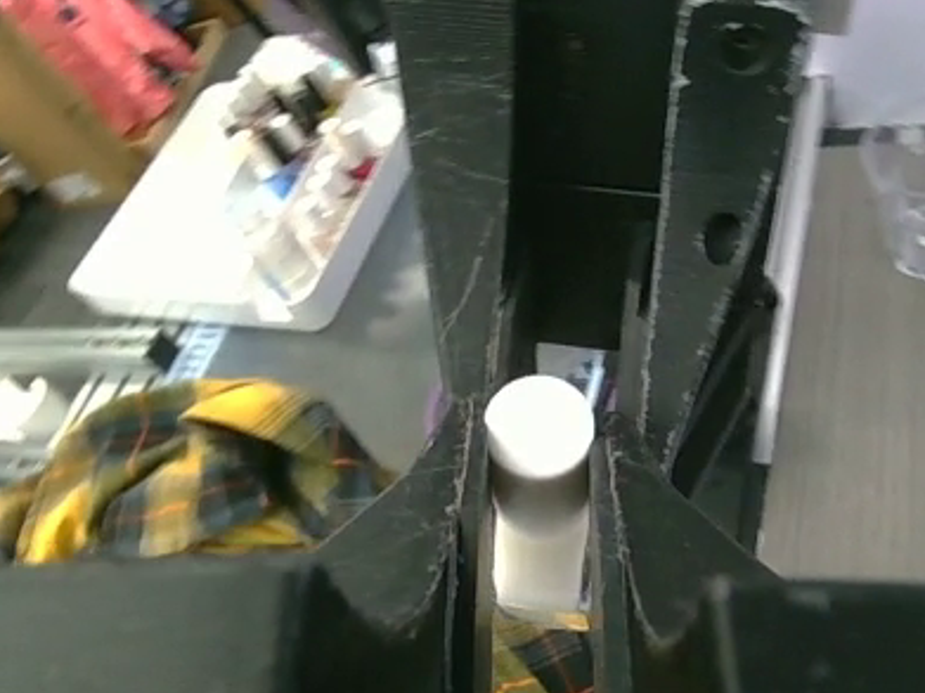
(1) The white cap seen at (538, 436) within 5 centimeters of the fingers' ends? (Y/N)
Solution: Y
